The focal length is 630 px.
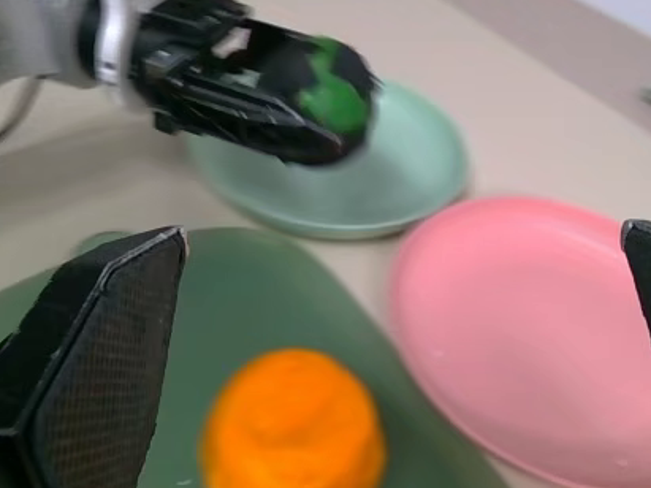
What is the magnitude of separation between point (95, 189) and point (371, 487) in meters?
0.250

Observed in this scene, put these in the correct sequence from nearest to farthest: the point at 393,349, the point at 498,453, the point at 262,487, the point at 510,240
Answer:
the point at 262,487
the point at 498,453
the point at 393,349
the point at 510,240

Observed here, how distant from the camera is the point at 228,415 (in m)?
0.233

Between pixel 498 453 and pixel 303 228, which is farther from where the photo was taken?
pixel 303 228

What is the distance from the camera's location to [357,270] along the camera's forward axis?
0.364 meters

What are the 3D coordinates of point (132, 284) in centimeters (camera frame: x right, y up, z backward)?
(-2.4, -0.5, -7.9)

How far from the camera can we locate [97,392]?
0.227 ft

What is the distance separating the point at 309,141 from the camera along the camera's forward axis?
28.4cm

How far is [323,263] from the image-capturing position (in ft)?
1.189

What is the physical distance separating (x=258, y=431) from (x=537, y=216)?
9.84 inches

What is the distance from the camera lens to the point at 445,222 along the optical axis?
0.387 m

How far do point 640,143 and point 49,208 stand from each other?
0.447 metres

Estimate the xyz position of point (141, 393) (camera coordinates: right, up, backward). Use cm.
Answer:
(-2.4, -1.9, -8.2)

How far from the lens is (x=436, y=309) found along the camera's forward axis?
344 mm

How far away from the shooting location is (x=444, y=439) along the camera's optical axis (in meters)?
0.289

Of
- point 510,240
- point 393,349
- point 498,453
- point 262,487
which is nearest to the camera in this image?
point 262,487

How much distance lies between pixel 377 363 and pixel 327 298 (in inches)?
1.90

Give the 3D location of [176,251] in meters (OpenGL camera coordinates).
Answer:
(-0.023, -0.001, -0.098)

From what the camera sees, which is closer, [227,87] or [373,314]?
[227,87]

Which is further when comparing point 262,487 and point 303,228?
point 303,228

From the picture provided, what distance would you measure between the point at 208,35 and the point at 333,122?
0.242 ft

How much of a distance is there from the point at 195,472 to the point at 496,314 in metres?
0.177

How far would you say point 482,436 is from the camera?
0.276 metres
